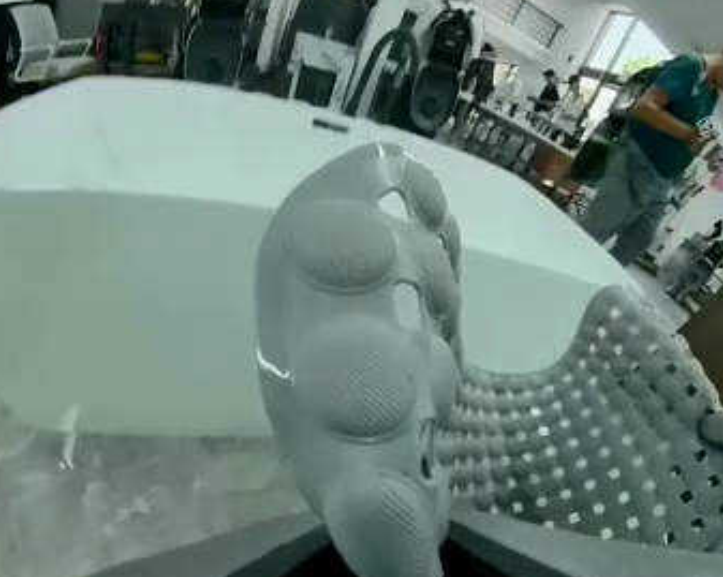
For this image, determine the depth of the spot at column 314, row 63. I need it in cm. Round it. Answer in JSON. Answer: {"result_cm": 220}
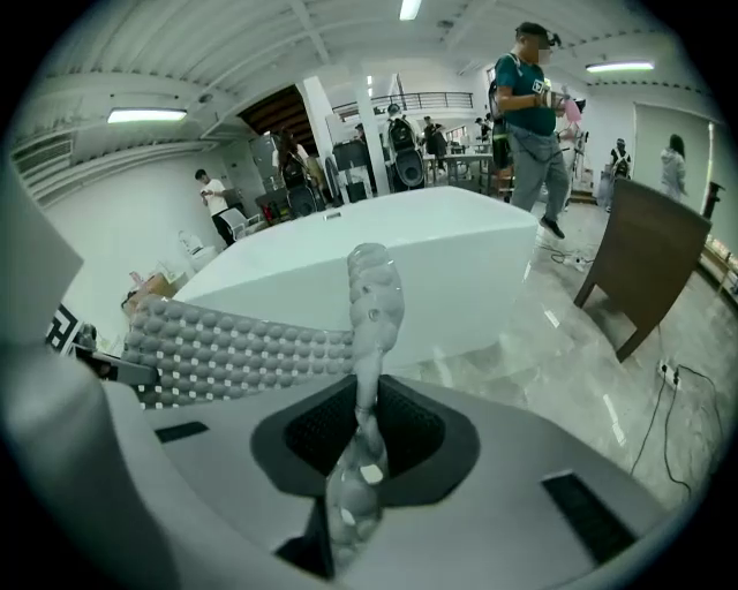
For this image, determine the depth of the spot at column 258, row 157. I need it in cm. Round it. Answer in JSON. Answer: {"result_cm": 239}
